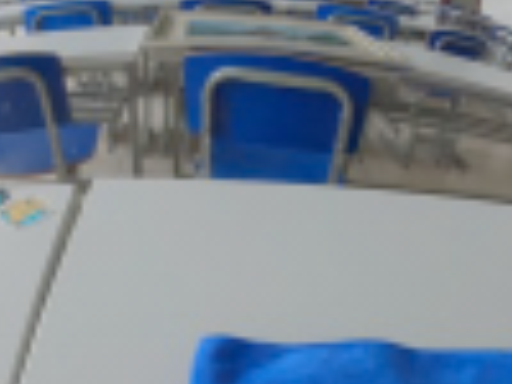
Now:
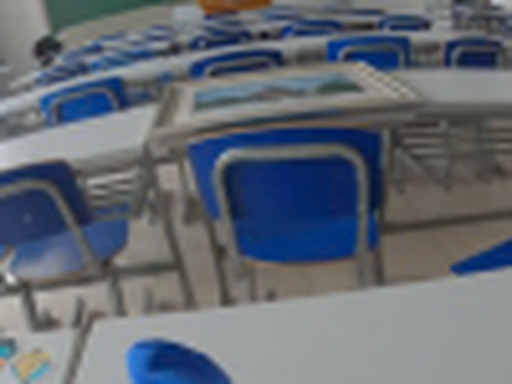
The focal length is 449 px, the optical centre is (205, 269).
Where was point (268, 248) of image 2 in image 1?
[241, 170]
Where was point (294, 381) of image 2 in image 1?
[300, 245]
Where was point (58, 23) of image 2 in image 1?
out of view
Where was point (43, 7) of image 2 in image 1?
out of view
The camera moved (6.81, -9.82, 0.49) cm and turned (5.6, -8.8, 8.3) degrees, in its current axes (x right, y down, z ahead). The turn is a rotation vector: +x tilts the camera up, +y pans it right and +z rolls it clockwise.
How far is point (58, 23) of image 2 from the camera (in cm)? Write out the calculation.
Same point in image 1: out of view, so can't triangulate
Depth ~ 591.4 cm
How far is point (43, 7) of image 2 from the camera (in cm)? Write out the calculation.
Same point in image 1: out of view, so can't triangulate
Depth ~ 574.7 cm
